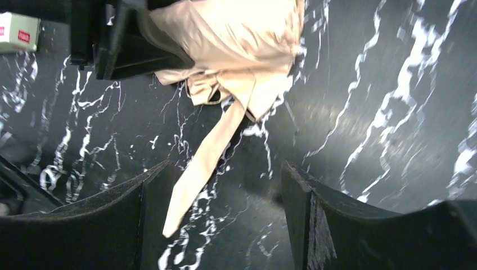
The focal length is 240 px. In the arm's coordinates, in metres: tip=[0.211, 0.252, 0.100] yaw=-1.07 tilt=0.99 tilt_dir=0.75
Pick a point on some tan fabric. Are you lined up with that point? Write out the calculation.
Tan fabric: pixel (237, 35)
Where the gripper would land if lowered straight down: (262, 162)
Error right in the image ≈ -0.004 m
Error up in the image ≈ 0.099 m
Image right, in the arm's axes = (cos(yaw), sin(yaw)) = (cos(-1.07), sin(-1.07)) = (0.480, -0.877)
Image up, in the arm's axes = (-sin(yaw), cos(yaw)) = (0.877, 0.480)
Move = error right × image right + error up × image up = -0.004 × (0.480, -0.877) + 0.099 × (0.877, 0.480) = (0.085, 0.051) m
Goal = tip + move = (0.211, 0.252) + (0.085, 0.051) = (0.296, 0.303) m
Distance to move = √(0.085² + 0.051²) = 0.099 m
Lined up (within 0.02 m)? 0.099 ≥ 0.02, so no
